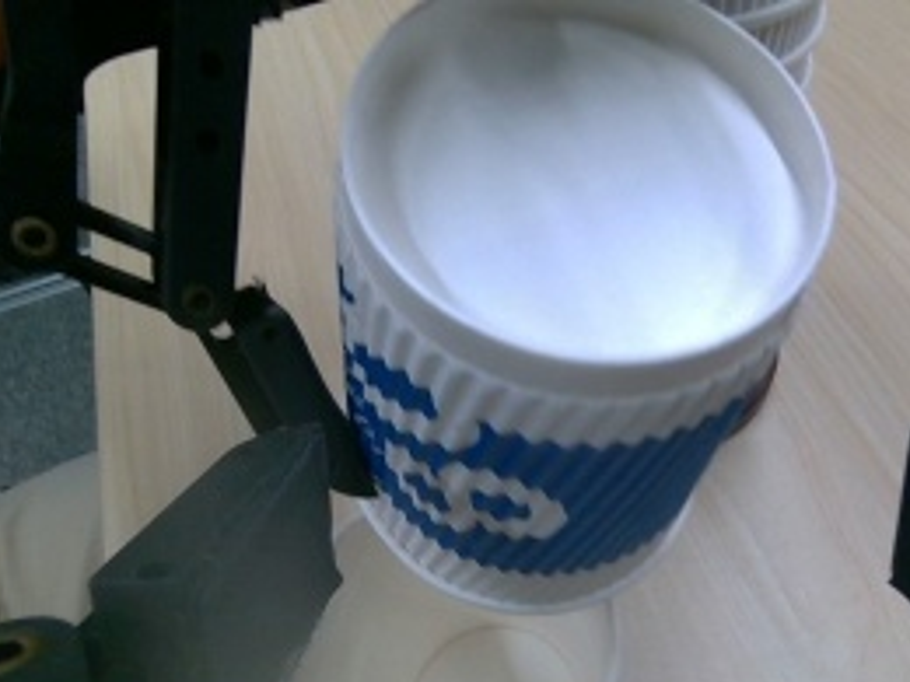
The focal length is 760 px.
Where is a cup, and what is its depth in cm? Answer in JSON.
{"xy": [586, 204], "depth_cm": 7.9}
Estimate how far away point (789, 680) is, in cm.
24.9
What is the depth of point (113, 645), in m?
0.078
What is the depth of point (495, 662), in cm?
25.9
